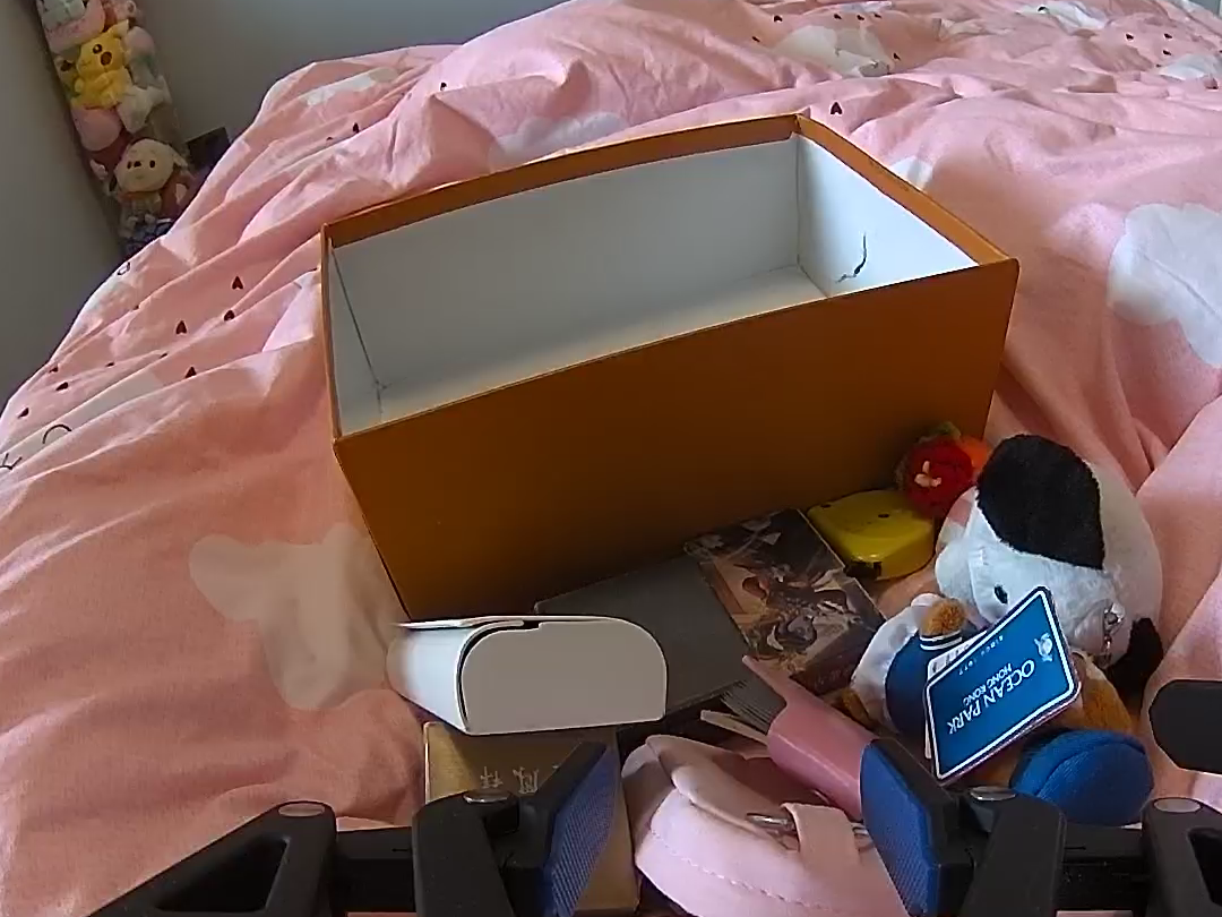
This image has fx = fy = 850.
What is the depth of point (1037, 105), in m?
0.54
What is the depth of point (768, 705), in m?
0.27
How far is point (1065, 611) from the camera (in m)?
0.25
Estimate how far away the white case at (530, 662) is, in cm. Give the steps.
Real size ~ 3.1 cm
Opposite edges: (528, 615), (533, 733)
Size in pixels = sqrt((533 - 528)**2 + (733 - 615)**2) = 118 px
Depth = focal length * real size / size in pixels = 850 * 3.1 / 118 = 22.3 cm
